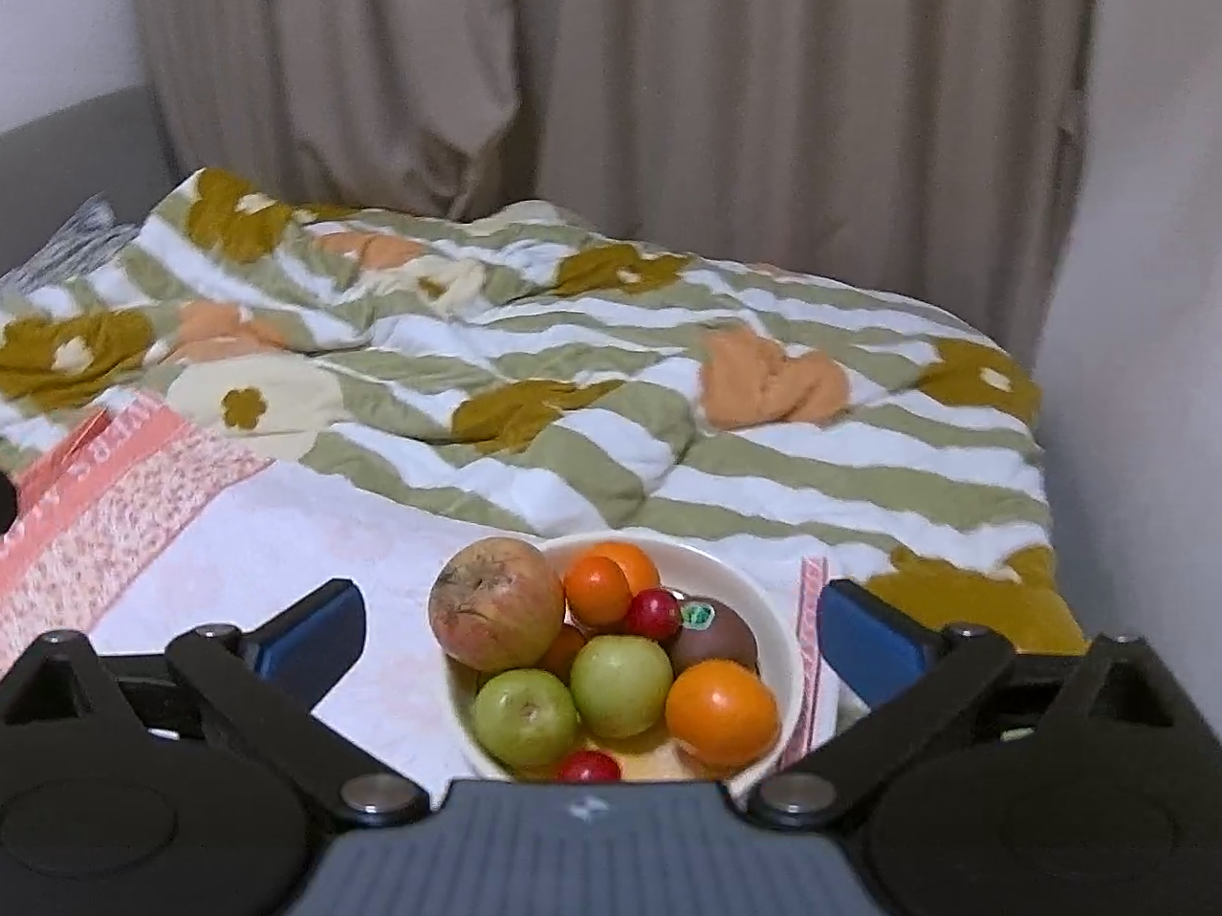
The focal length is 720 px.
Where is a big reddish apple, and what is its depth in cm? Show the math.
Location: (497, 605)
Endpoints: (465, 666), (529, 544)
Size in the image = √((529 − 465)² + (666 − 544)²) = 138 px
True size ≈ 7.1 cm
Distance from the camera = focal length × true size ÷ size in the image = 720 × 7.1 ÷ 138 = 37.0 cm
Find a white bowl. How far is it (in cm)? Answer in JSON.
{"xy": [764, 614], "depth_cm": 40.4}
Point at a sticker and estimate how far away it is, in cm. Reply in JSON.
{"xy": [697, 616], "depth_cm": 38.0}
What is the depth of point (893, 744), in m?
0.064
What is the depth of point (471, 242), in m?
1.343
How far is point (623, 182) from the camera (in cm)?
148.2
